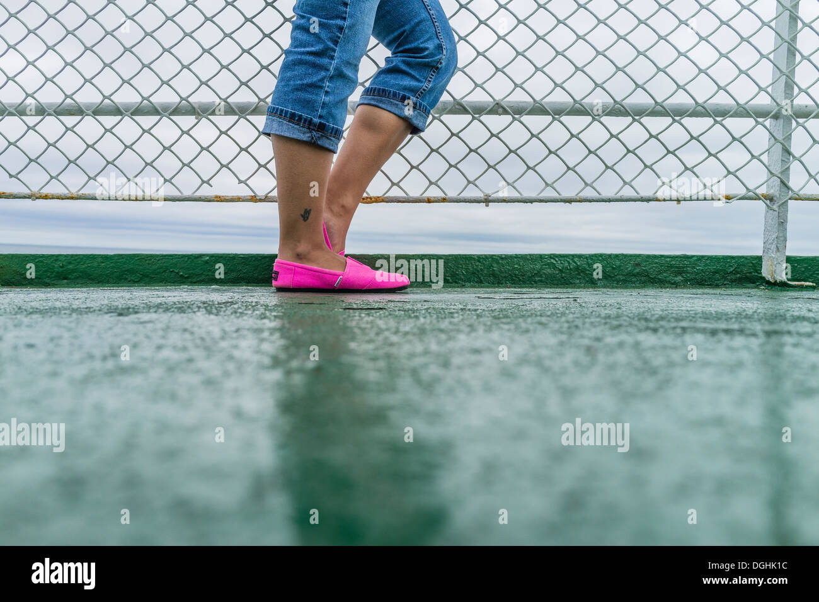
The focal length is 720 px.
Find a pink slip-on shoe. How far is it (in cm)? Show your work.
Position in the image: (335, 278)
Endpoints: (273, 275), (409, 282)
Size in the image = √((409 - 273)² + (282 - 275)²) = 136 px
Real size ≈ 26.3 cm
Depth = focal length × real size / size in the image = 720 × 26.3 / 136 = 139.2 cm
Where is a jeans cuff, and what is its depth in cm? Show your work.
Position in the image: (302, 128)
Endpoints: (267, 117), (341, 139)
Size in the image = √((341 - 267)² + (139 - 117)²) = 77 px
Real size ≈ 13.5 cm
Depth = focal length × real size / size in the image = 720 × 13.5 / 77 = 126.2 cm
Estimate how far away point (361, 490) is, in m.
0.509
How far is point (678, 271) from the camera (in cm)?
182.7
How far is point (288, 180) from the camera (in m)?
1.295
